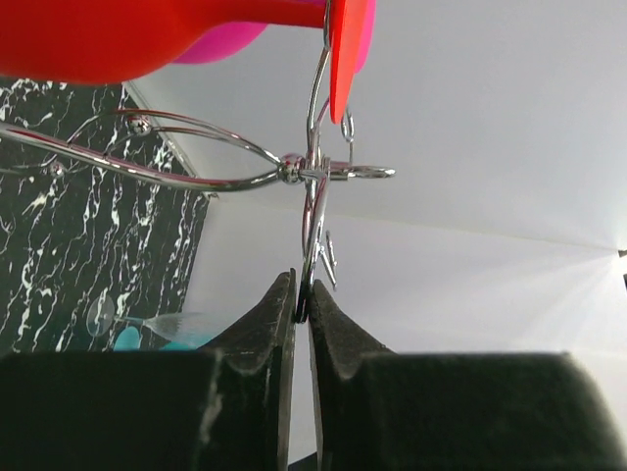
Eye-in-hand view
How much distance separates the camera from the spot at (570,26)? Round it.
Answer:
The spot at (570,26) sits about 41 centimeters away.
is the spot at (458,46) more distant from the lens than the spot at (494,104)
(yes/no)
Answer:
No
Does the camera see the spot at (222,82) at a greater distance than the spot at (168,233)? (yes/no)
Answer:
No
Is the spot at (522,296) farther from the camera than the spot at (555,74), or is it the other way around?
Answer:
The spot at (522,296) is farther.
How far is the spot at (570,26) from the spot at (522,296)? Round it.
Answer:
Just about 58 centimeters.
